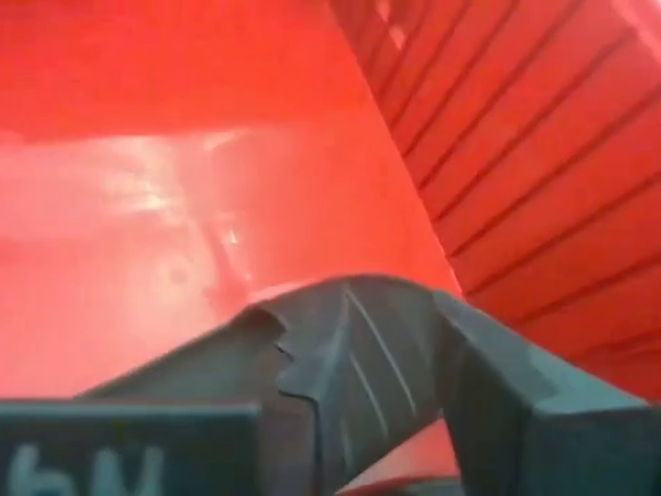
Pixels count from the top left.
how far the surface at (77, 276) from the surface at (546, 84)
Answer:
Roughly 29.8 cm.
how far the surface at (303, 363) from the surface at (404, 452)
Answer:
Roughly 24.4 cm.
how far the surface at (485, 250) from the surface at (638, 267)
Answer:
Roughly 10.9 cm.
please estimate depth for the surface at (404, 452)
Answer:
Around 28.2 cm.
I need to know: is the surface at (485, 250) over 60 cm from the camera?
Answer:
No.
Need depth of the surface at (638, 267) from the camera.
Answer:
The camera is 22.7 cm from the surface at (638, 267).
